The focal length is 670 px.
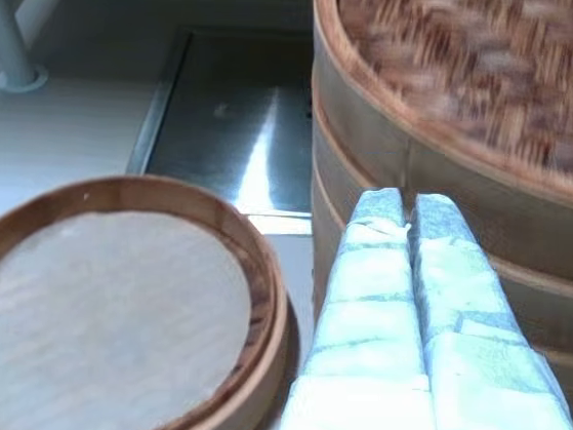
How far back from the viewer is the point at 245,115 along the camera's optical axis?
77.1cm

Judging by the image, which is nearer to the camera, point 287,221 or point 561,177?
point 561,177

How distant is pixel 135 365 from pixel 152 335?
28mm

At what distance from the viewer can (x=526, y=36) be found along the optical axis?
0.267 metres

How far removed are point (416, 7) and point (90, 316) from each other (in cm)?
38.2

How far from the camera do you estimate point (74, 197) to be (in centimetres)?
60.4

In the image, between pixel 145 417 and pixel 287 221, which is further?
pixel 287 221

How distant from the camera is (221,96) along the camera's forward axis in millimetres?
794

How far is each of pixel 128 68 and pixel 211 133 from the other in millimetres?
150

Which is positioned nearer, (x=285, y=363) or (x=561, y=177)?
(x=561, y=177)

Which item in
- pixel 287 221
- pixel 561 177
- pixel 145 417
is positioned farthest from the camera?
pixel 287 221

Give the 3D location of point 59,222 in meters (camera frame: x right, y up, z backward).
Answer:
(-0.199, -0.007, -0.609)

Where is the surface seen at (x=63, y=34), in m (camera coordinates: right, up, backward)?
(-0.278, 0.226, -0.870)

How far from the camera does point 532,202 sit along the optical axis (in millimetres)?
217

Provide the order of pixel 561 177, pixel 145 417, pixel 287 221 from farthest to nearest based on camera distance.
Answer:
pixel 287 221, pixel 145 417, pixel 561 177

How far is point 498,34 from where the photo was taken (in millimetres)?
267

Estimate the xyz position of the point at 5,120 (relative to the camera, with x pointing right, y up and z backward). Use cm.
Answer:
(-30.7, 10.3, -76.5)

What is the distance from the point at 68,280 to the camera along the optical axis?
57.1 cm

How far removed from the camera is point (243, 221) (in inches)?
21.94

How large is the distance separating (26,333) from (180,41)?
44.3cm

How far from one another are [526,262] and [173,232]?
0.405 m

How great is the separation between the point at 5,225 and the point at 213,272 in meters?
0.178

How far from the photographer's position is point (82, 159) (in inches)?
28.27
